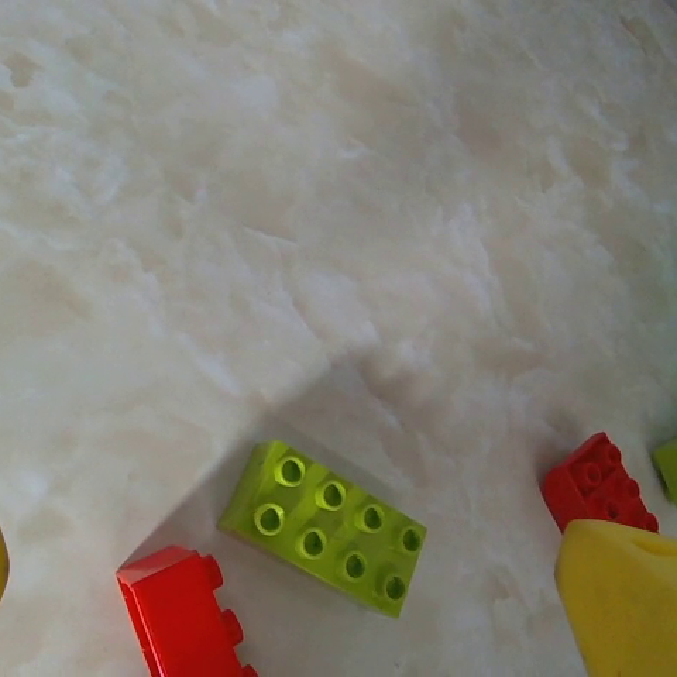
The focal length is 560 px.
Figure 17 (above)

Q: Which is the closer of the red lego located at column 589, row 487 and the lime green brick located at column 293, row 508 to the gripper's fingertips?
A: The lime green brick.
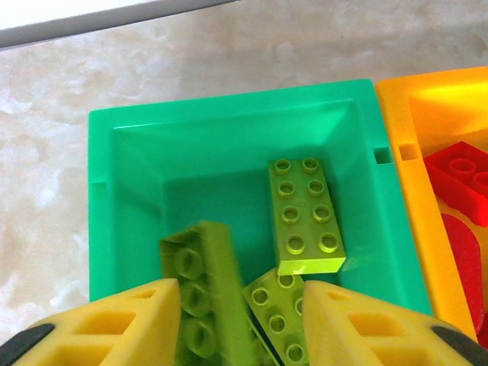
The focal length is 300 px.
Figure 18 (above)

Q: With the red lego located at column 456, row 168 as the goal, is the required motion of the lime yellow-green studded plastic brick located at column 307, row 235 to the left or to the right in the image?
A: Right.
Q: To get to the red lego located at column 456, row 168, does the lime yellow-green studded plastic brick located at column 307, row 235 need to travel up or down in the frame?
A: Up.
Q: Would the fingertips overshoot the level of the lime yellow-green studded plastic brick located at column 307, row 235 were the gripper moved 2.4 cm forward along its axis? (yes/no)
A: No.
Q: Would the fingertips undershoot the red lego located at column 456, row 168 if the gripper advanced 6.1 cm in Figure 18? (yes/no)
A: Yes.
